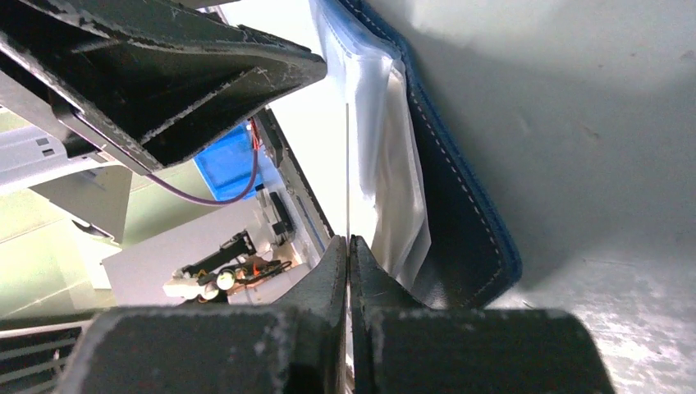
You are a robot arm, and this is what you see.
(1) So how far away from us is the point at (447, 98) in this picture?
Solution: Approx. 10.5 centimeters
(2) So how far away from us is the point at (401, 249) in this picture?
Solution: Approx. 13.9 centimeters
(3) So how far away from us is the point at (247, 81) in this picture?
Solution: Approx. 13.6 centimeters
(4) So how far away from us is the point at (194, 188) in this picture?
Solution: Approx. 195.9 centimeters
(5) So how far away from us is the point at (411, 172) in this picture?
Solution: Approx. 12.1 centimeters
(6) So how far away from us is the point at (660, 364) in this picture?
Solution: Approx. 7.7 centimeters
